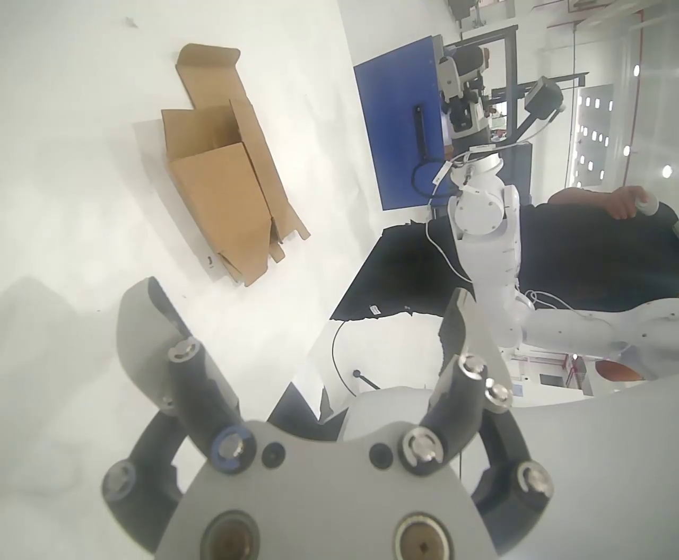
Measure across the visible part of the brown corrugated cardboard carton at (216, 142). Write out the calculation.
True size ≈ 21.8 cm
Edges: (181, 49), (265, 270)
Apparent size = √((265 - 181)² + (270 - 49)²) = 236 px
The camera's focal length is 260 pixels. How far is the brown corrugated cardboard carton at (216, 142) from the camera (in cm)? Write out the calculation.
Depth = focal length × true size / apparent size = 260 × 21.8 / 236 = 24.0 cm
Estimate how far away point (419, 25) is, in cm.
362.8
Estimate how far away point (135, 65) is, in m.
0.188
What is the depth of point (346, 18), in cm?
193.5
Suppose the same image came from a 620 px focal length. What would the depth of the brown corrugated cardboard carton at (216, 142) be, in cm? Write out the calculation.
Depth = focal length × true size / apparent size = 620 × 21.8 / 236 = 57.3 cm
